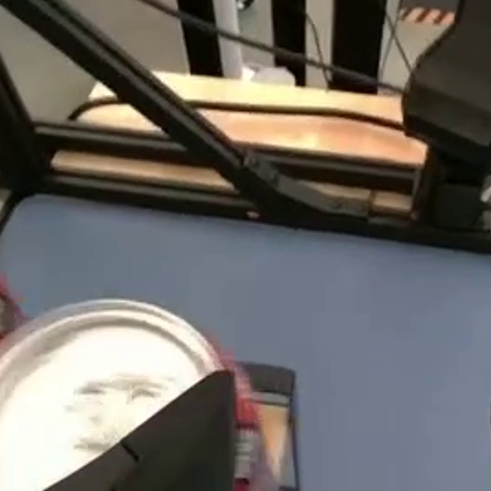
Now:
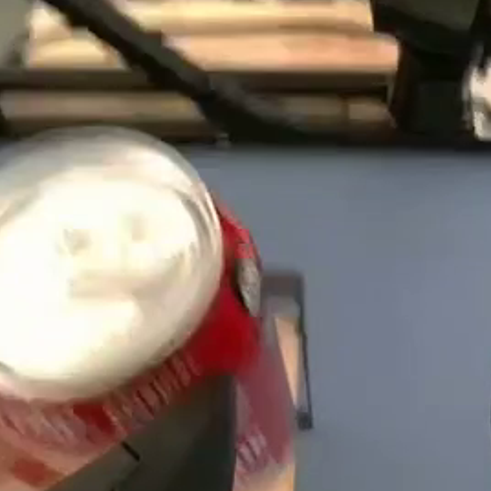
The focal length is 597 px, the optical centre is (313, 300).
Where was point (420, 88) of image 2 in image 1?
[442, 188]
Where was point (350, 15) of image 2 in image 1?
[384, 114]
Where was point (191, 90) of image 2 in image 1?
[228, 166]
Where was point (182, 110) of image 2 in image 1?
[218, 182]
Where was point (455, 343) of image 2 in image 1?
[450, 438]
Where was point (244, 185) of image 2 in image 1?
[264, 264]
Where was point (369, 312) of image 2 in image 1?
[370, 397]
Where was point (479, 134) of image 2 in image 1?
out of view
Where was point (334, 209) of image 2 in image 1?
[349, 293]
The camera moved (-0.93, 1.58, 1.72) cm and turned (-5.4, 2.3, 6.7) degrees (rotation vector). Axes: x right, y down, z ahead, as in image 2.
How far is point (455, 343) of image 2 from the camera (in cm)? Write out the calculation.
Match in image 1: (450, 438)
Lens distortion: small
With the camera's turn undone = (450, 438) rotated by (5.4, -2.3, -6.7) degrees = (435, 364)
Shift in y = 364 - 343 = 21 px
Pixels from centre = 364 - 300 = 64 px
Depth = (focal length * move down - pixels from centre * move ahead) / shift = (597 * 1.58 - 64 * 1.72) / 21 = (943.26 - 110.08) / 21 = 833.18 / 21 = 39.7 cm
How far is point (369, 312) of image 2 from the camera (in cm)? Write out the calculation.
Match in image 1: (370, 397)
Lens distortion: small
With the camera's turn undone = (370, 397) rotated by (5.4, -2.3, -6.7) degrees = (353, 334)
Shift in y = 334 - 312 = 22 px
Pixels from centre = 334 - 300 = 34 px
Depth = (focal length * move down - pixels from centre * move ahead) / shift = (597 * 1.58 - 34 * 1.72) / 22 = (943.26 - 58.48) / 22 = 884.78 / 22 = 40.2 cm
